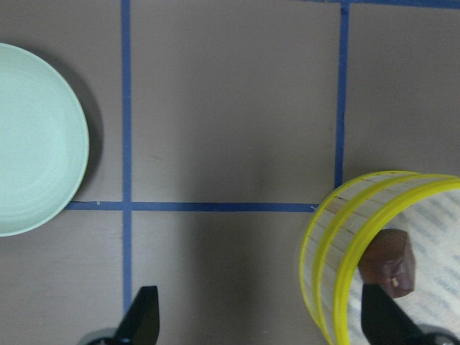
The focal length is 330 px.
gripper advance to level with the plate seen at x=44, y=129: 21.5cm
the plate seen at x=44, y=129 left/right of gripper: left
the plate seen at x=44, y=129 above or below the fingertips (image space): above
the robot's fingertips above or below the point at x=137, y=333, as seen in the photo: above
